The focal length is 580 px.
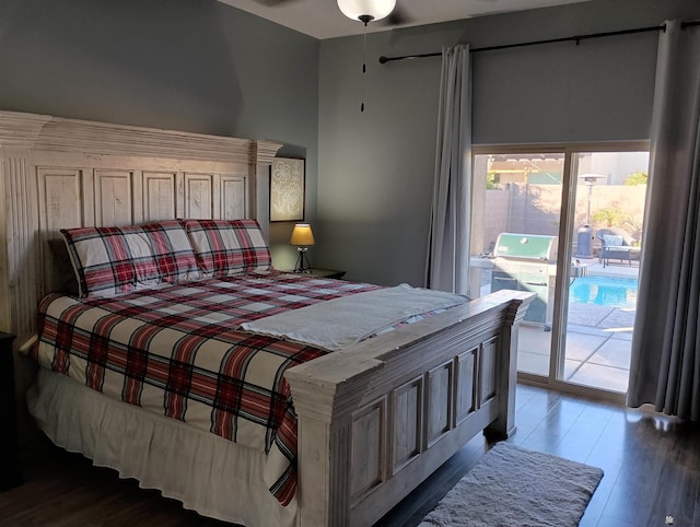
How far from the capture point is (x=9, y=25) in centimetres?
297

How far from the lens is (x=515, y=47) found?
4137 mm

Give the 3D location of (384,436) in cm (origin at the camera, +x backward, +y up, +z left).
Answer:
(-228, -68, -13)

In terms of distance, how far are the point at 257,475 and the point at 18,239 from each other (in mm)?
1802

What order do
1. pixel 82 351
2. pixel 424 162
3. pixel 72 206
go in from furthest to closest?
pixel 424 162
pixel 72 206
pixel 82 351

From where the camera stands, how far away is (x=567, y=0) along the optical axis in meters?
3.88

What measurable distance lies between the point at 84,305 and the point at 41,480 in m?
0.87

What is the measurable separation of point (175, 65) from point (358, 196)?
6.07ft

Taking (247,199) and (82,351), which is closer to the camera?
(82,351)

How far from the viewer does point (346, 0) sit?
9.16 ft

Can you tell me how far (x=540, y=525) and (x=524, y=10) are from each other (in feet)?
10.9

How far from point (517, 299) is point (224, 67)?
103 inches

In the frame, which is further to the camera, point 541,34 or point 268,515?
point 541,34

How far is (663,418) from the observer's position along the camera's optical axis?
375cm

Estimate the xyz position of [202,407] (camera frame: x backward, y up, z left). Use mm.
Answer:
(-2277, -561, 574)

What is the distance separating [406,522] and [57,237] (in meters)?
2.31

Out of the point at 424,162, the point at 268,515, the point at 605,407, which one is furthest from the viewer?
the point at 424,162

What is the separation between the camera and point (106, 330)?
104 inches

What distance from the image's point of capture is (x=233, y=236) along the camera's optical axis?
390 cm

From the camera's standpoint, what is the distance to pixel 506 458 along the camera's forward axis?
10.2 ft

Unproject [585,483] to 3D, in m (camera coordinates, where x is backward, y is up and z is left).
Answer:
(-2.86, -1.08, -1.16)

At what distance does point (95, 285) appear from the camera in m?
3.00

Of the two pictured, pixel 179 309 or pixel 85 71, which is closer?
pixel 179 309
